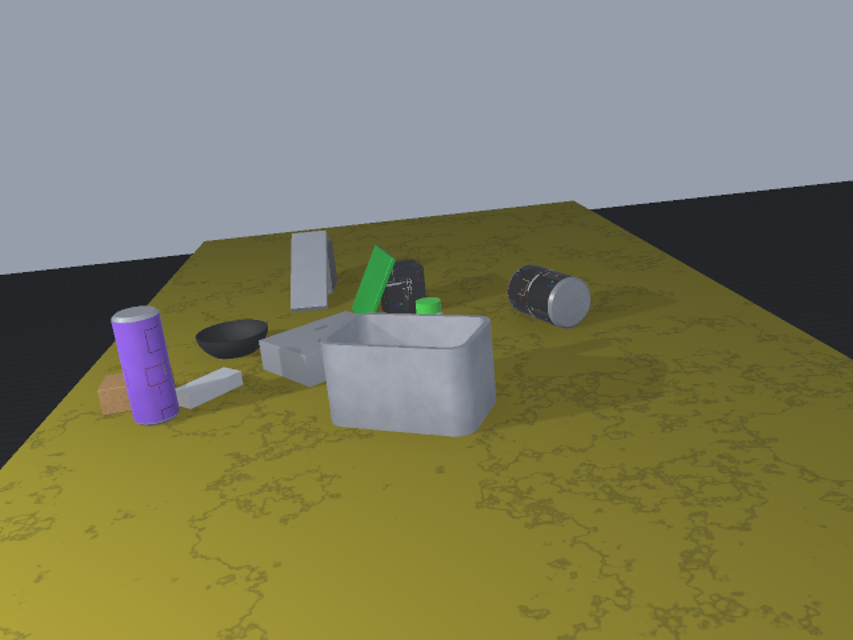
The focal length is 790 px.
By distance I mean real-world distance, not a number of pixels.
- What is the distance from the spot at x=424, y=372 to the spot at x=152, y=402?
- 33.4 cm
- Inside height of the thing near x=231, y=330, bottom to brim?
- 2.6 cm
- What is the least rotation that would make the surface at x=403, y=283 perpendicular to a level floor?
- 0 deg
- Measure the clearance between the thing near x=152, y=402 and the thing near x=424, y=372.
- 19.6 cm
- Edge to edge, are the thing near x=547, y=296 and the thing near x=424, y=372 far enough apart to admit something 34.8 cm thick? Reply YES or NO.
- NO
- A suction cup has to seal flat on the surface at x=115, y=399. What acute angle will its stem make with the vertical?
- 90 deg
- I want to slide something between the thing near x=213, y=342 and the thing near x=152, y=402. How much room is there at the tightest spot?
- 14.9 cm
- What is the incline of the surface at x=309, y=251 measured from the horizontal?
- 41 deg
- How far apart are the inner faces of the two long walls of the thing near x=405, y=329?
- 9.8 cm
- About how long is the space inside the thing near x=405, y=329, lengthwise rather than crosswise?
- 15.9 cm
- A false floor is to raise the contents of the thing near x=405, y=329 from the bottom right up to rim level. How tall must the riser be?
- 9.1 cm
